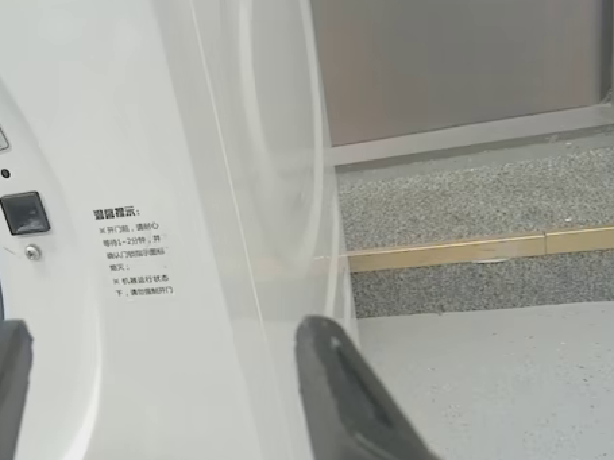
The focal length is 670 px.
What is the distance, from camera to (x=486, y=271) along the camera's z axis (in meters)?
1.028

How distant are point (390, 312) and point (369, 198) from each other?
0.208 meters

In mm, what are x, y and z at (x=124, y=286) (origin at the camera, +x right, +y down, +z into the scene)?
(-88, 28, 310)

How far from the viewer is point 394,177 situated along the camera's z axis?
1.217 m

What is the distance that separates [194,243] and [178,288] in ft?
0.084

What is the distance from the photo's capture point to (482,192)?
1121 mm

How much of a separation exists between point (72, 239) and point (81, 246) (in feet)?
0.074

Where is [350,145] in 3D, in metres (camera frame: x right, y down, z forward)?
(0.074, -0.156, 1.274)

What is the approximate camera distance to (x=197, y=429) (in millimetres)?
346

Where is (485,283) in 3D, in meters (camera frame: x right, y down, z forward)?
(0.251, 0.080, 1.035)

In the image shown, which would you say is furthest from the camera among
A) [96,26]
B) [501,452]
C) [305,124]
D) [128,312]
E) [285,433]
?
[501,452]

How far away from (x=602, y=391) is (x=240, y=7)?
2.279 feet

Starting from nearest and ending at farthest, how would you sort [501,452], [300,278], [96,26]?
[96,26] → [300,278] → [501,452]

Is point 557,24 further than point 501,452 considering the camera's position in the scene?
Yes

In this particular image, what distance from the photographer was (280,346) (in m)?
0.417

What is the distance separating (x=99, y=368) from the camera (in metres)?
0.335

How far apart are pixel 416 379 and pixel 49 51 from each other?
0.742 metres

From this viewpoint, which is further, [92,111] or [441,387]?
[441,387]

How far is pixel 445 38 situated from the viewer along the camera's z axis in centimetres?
119.9

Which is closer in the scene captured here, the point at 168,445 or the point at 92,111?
the point at 92,111

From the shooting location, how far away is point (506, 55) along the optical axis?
120.9cm

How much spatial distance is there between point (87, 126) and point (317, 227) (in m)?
0.334

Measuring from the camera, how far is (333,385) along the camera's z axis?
89 millimetres
